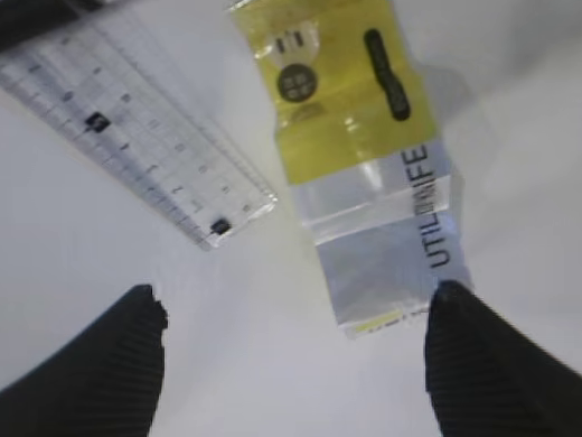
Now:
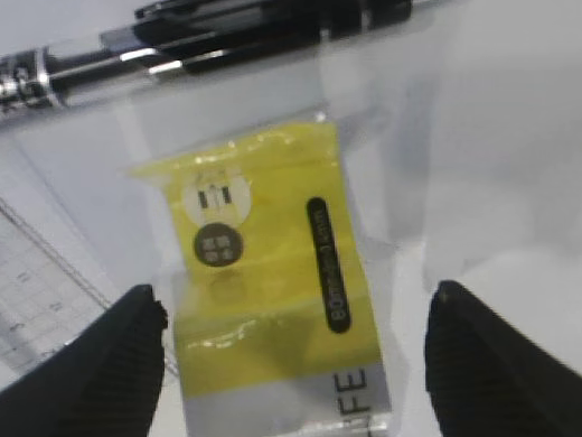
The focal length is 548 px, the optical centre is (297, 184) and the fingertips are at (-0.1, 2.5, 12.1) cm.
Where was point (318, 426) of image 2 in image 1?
[394, 192]
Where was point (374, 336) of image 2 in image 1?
[430, 119]
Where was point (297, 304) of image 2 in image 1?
[366, 106]
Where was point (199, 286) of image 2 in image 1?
[285, 116]
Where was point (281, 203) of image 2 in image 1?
[343, 39]
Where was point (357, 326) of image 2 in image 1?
[416, 114]
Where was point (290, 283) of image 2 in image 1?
[359, 96]
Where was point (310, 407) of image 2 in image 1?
[386, 179]
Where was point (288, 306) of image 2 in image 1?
[359, 109]
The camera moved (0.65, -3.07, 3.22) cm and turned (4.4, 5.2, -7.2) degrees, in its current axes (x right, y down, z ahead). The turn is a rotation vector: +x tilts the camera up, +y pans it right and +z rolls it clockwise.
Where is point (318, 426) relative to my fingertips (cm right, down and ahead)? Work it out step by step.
Same point in image 1: (394, 192)
Lens distortion: small
Corrected for the turn = (394, 192) rotated by (-4.4, -5.2, 7.2) degrees = (339, 243)
Disparity in y = 243 − 426 = -183 px
Pixels from centre = 243 − 184 = 59 px
Depth = (focal length × move down − pixels from centre × move ahead) ÷ disparity = (548 × (-3.07) − 59 × 3.22) ÷ (-183) = (-1682.36 − 189.98) ÷ (-183) = -1872.34 ÷ (-183) = 10.2 cm
Right of the camera = (x − centre x) × depth ÷ focal length = (318 − 297) × 10.2 ÷ 548 = 0.4 cm
Down from the camera = (y − centre y) × depth ÷ focal length = (426 − 184) × 10.2 ÷ 548 = 4.5 cm
From the fingertips = (right, down, depth) − fingertips = (0.4, 4.5, 10.2) − (-0.1, 2.5, 12.1) = (0.5, 2.0, -1.9) cm
Would closing now pinch that exact spot? maybe
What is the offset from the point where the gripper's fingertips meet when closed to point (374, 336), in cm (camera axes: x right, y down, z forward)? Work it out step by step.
Same point in image 1: (430, 119)
Lens distortion: small
Corrected for the turn = (430, 119) rotated by (-4.4, -5.2, 7.2) degrees = (382, 176)
Disparity in y = 176 − 336 = -160 px
Pixels from centre = 176 − 184 = -8 px
Depth = (focal length × move down − pixels from centre × move ahead) ÷ disparity = (548 × (-3.07) − (-8) × 3.22) ÷ (-160) = (-1682.36 − (-25.76)) ÷ (-160) = -1656.6 ÷ (-160) = 10.4 cm
Right of the camera = (x − centre x) × depth ÷ focal length = (374 − 297) × 10.4 ÷ 548 = 1.5 cm
Down from the camera = (y − centre y) × depth ÷ focal length = (336 − 184) × 10.4 ÷ 548 = 2.9 cm
From the fingertips = (right, down, depth) − fingertips = (1.5, 2.9, 10.4) − (-0.1, 2.5, 12.1) = (1.6, 0.4, -1.7) cm
Would closing now pinch that exact spot? yes
